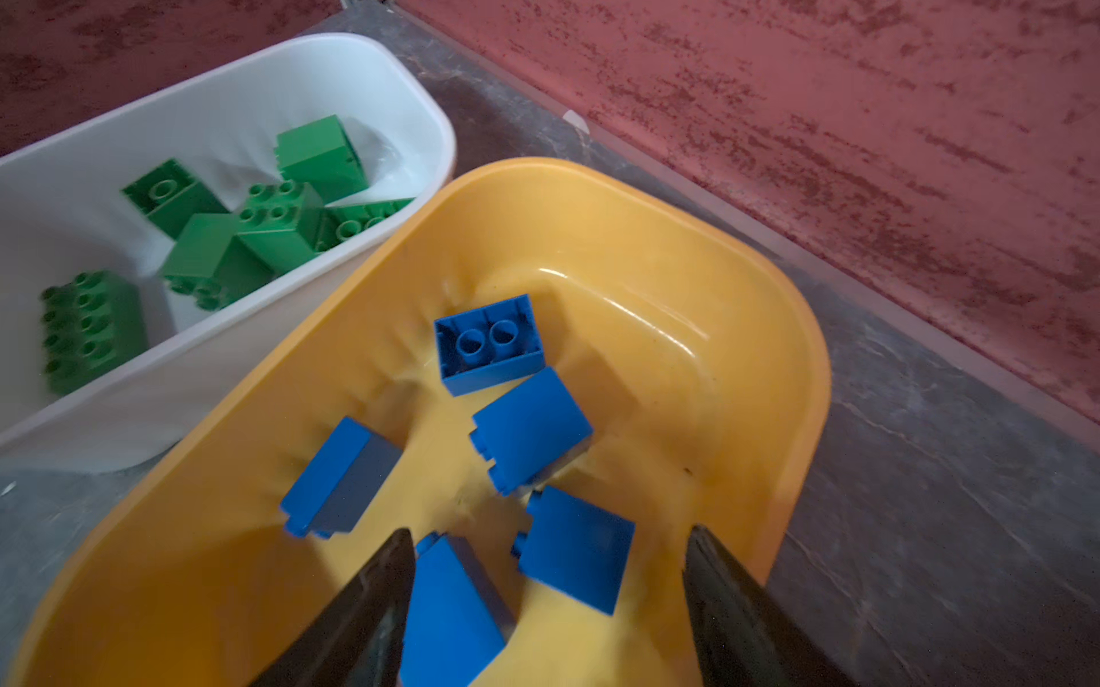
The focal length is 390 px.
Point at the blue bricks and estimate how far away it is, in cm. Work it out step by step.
Position in the image: (530, 422)
Endpoints: (487, 460), (575, 400)
Span in the image = √((575 − 487)² + (460 − 400)²) = 107 px
Real span ≈ 4.1 cm
Depth = focal length × real span ÷ span in the image = 390 × 4.1 ÷ 107 = 14.9 cm
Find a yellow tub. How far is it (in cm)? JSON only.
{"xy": [804, 368], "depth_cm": 12.9}
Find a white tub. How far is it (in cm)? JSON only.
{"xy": [368, 78], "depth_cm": 23.6}
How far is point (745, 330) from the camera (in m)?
0.16
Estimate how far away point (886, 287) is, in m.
0.23
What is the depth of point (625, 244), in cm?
18.0
